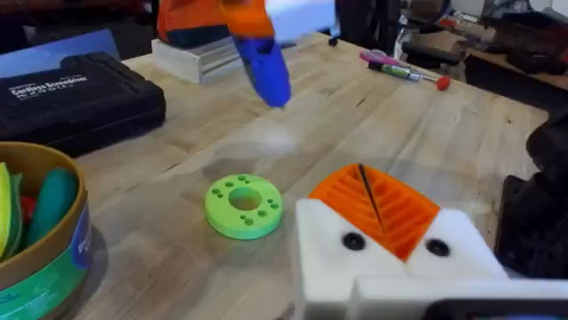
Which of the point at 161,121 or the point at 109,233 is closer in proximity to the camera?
the point at 109,233

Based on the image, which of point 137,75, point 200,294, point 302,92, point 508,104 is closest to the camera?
point 200,294

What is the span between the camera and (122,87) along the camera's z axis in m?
0.434

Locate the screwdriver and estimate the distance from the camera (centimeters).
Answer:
(264, 65), 27.7 centimeters

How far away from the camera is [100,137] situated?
1.352ft

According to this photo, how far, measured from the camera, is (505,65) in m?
1.510

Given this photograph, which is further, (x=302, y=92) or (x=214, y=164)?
(x=302, y=92)

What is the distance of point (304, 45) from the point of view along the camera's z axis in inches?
34.32

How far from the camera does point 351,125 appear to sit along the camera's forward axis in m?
0.575

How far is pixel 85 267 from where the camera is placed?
260 millimetres

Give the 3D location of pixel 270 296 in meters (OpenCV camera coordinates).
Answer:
(-0.010, 0.123, 0.299)

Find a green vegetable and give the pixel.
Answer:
(49,200)

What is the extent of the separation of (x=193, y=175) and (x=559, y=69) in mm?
1740

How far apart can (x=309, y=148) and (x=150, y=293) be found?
0.984 ft

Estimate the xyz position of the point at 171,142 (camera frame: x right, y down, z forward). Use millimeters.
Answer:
(-155, -29, 457)

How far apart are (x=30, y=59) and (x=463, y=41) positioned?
1.815 meters

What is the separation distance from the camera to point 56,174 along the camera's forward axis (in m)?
0.247

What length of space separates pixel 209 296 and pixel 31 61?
1.315 metres

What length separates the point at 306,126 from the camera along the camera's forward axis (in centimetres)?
54.8
